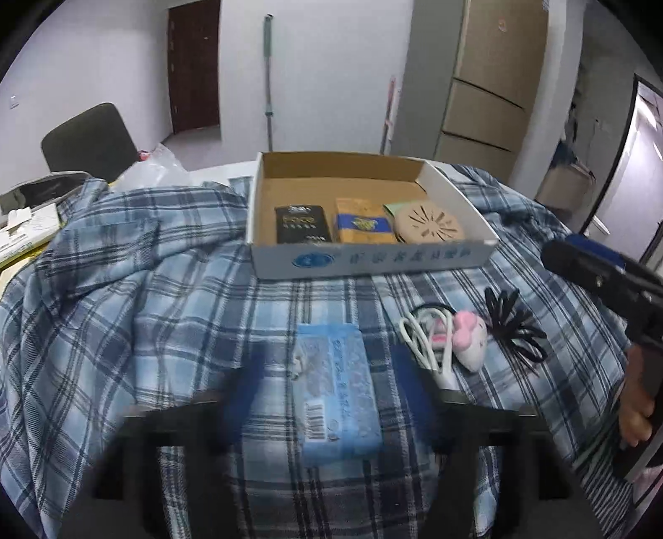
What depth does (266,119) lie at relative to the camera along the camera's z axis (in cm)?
113.4

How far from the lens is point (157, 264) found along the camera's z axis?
0.635 feet

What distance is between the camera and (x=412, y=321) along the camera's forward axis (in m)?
0.17

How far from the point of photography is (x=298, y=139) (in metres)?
1.26

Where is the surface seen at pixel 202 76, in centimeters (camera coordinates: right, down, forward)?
(-181.6, -275.6, 254.4)

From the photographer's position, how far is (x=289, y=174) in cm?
32.6

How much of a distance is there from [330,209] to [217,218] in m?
0.12

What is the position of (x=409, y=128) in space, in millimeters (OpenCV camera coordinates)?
(402, -732, 1149)

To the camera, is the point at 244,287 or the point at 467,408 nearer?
the point at 467,408

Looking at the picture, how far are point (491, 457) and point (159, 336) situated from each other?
9.66 inches

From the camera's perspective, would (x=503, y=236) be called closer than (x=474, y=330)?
No

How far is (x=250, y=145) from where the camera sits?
1.22m

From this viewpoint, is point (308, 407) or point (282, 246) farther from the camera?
point (282, 246)

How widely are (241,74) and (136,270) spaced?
1241mm

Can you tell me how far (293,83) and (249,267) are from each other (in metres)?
1.24

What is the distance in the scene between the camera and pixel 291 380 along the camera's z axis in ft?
0.50

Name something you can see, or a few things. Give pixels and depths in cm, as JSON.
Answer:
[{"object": "light blue tissue pack", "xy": [339, 391], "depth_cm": 12.5}]

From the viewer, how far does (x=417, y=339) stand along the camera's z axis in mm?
164
